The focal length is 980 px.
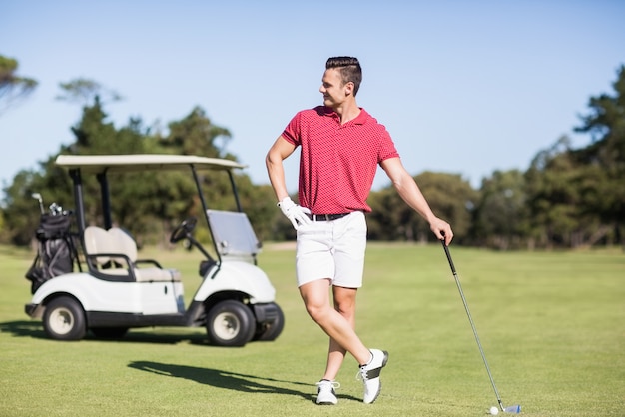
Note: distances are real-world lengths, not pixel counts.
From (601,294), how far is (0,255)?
42.3 metres

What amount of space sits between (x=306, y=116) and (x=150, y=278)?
16.8 ft

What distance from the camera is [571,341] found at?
460 inches

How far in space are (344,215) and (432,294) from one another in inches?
637

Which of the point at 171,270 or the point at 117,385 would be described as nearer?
the point at 117,385

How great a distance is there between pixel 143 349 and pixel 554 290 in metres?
15.9

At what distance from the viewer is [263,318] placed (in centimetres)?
1080

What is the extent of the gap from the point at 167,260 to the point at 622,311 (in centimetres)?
3010

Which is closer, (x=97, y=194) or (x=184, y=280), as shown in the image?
(x=184, y=280)

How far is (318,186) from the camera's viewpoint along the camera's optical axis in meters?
6.03

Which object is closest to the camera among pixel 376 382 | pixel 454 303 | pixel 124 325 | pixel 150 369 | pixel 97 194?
pixel 376 382

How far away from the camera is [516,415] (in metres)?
5.75

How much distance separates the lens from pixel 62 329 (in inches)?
424

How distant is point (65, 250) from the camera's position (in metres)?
11.2

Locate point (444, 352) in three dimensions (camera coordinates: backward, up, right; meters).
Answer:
(-10.24, -1.51, 1.39)

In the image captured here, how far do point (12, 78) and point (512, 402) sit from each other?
51.4 m

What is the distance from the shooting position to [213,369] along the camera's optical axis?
323 inches

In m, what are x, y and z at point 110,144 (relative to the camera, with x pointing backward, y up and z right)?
(-51.91, 3.40, -10.76)

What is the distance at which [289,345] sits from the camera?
35.8 feet

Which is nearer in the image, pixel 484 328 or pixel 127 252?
pixel 127 252

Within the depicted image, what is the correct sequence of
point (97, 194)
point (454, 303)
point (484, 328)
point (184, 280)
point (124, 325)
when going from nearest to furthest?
1. point (124, 325)
2. point (484, 328)
3. point (454, 303)
4. point (184, 280)
5. point (97, 194)

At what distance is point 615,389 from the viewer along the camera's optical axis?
7.38 meters

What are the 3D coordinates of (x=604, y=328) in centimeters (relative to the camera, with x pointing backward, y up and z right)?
(-1350, -166, 404)
